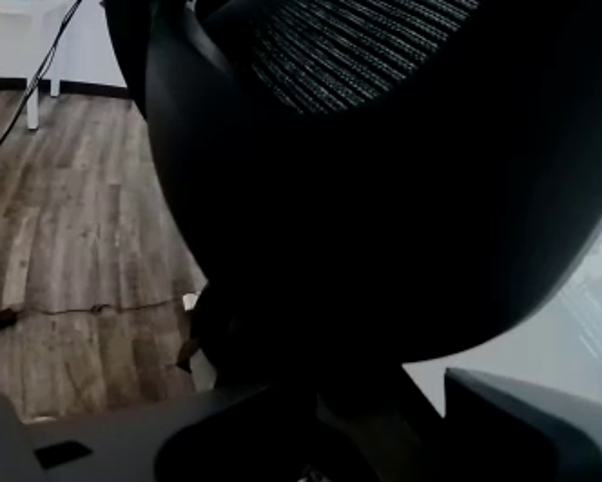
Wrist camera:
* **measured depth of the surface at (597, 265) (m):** 0.380
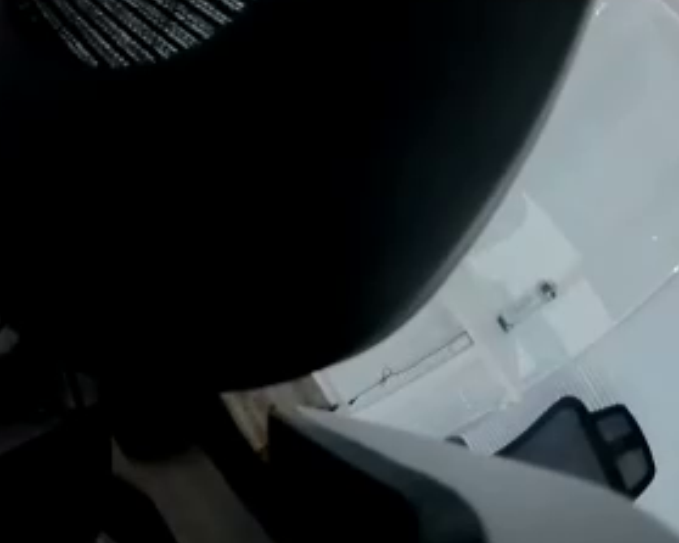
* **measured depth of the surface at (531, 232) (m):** 1.542
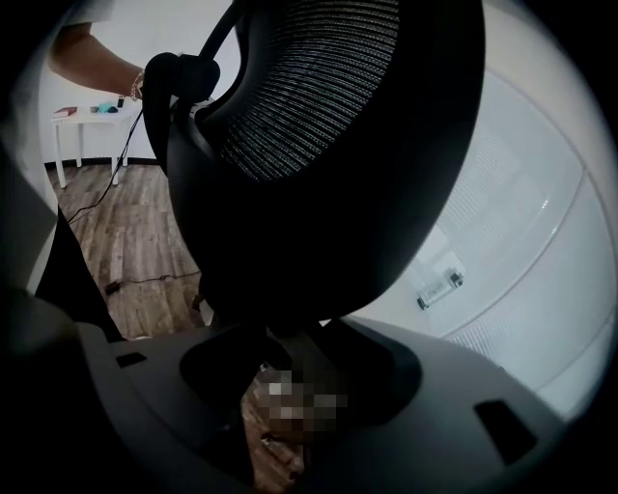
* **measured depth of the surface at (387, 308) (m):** 0.577
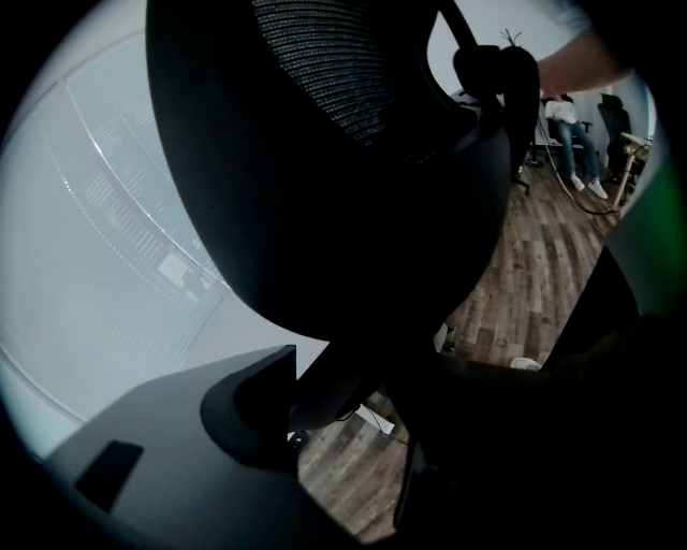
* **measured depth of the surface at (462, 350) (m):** 0.773
